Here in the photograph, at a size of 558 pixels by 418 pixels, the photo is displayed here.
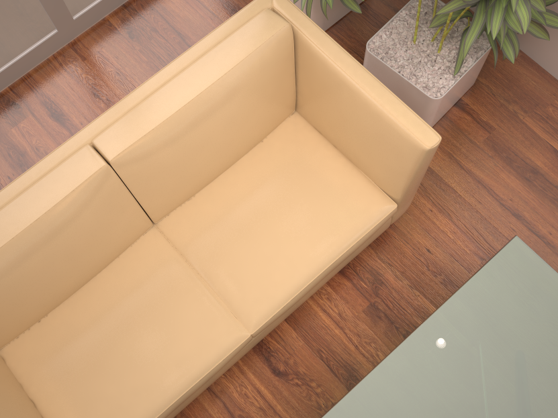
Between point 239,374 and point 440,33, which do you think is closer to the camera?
point 239,374

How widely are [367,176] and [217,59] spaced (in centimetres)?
74

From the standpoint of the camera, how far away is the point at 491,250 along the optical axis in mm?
2658

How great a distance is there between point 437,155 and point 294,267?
1.04m

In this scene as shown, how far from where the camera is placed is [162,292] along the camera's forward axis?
7.26 ft

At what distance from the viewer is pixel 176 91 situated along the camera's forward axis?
2044 mm

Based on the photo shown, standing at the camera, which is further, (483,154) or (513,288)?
(483,154)

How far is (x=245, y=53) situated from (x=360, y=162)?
0.62 meters

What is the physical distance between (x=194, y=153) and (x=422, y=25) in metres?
1.29

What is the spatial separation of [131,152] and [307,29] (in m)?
0.76

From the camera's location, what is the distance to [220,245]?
227 centimetres

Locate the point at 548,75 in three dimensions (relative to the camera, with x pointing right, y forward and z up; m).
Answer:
(1.33, 2.97, 0.65)

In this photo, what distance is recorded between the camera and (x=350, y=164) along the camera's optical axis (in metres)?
2.39

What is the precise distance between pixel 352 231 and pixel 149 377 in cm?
92

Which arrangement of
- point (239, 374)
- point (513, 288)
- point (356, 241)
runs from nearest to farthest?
1. point (513, 288)
2. point (356, 241)
3. point (239, 374)

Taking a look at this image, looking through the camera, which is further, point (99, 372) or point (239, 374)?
point (239, 374)

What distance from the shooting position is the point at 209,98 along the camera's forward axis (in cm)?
206

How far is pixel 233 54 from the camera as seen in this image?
2.09 metres

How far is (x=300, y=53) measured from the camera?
2.22m

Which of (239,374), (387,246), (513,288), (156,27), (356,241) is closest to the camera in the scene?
(513,288)

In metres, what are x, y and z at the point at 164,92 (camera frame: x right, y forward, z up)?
(-0.39, 2.05, 0.40)

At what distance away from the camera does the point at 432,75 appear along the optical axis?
105 inches

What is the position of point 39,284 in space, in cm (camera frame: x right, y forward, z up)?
(-83, 204, -26)
